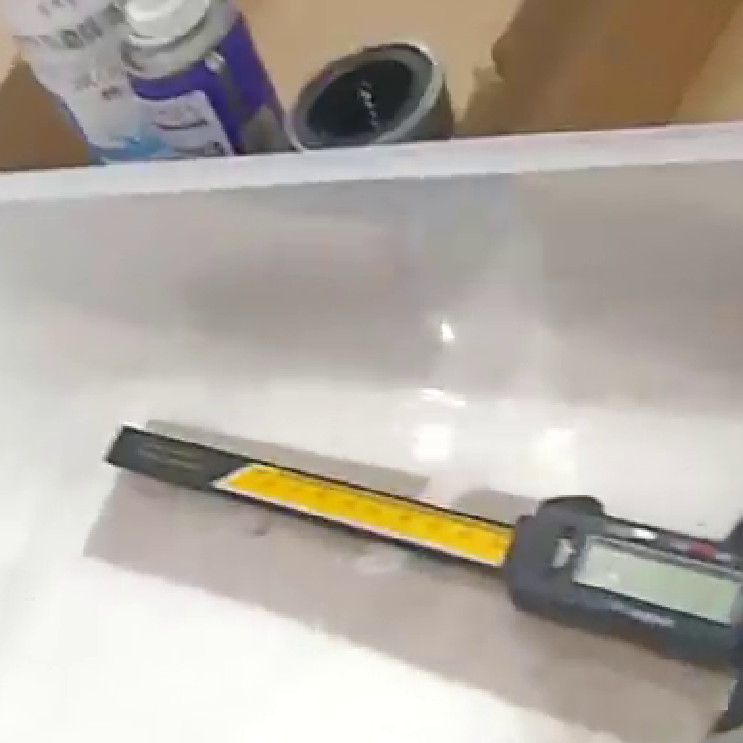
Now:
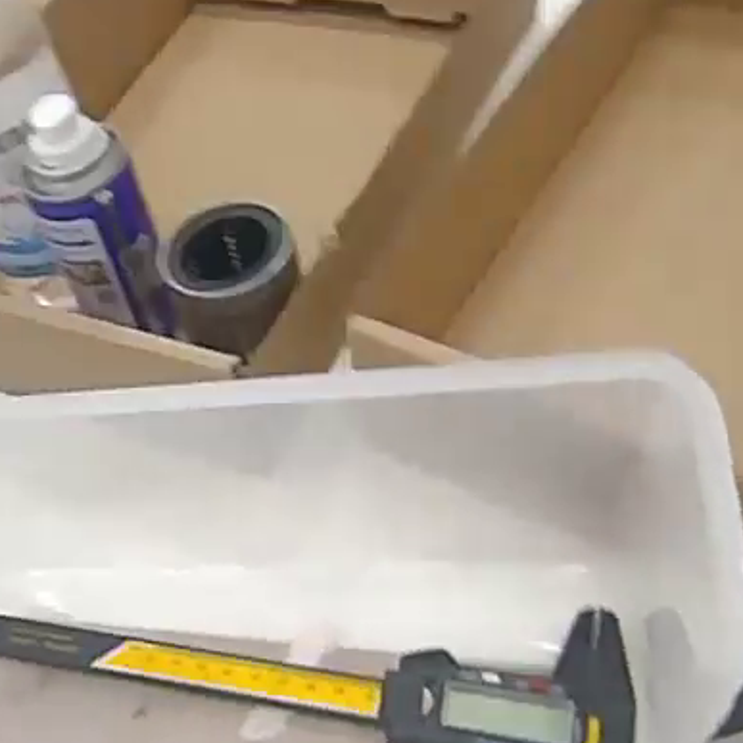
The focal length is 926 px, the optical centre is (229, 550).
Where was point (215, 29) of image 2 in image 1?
out of view
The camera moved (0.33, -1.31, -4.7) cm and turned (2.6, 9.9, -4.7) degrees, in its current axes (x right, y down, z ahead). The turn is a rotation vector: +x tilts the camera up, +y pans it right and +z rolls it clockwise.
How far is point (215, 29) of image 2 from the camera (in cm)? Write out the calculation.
Match in image 1: out of view, so can't triangulate
Depth ≈ 53.3 cm
